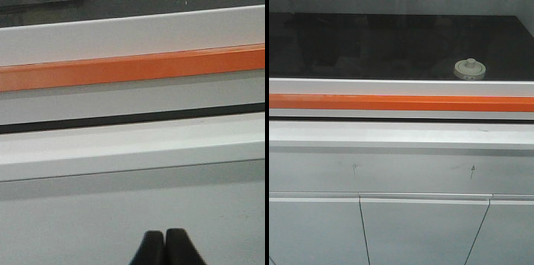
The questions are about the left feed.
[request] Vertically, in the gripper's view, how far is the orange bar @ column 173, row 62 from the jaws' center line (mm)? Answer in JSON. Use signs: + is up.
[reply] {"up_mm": 30}
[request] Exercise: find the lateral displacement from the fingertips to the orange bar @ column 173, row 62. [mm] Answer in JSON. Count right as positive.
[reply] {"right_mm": 14}
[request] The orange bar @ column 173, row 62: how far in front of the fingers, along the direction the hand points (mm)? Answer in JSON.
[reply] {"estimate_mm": 269}
